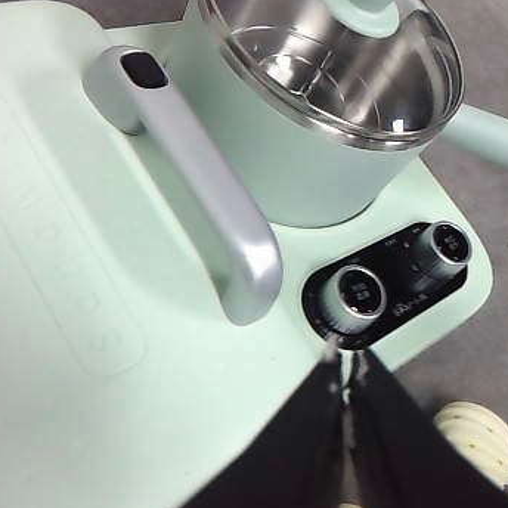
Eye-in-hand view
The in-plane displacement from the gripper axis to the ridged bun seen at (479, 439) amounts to 0.077 m to the right and 0.201 m down.
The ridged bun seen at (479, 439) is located 0.313 m from the end effector's fingertips.
